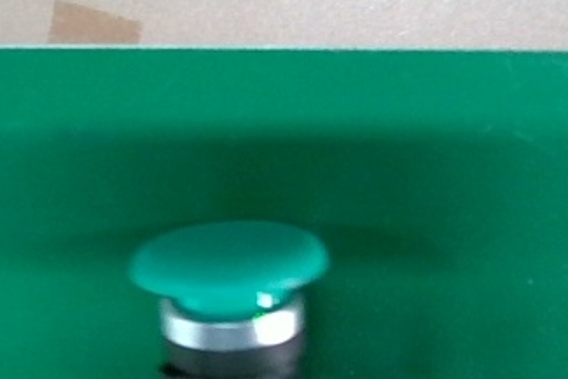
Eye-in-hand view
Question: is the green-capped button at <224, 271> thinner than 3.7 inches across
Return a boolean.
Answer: true

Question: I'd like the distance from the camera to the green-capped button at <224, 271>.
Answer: The camera is 0.129 meters from the green-capped button at <224, 271>.

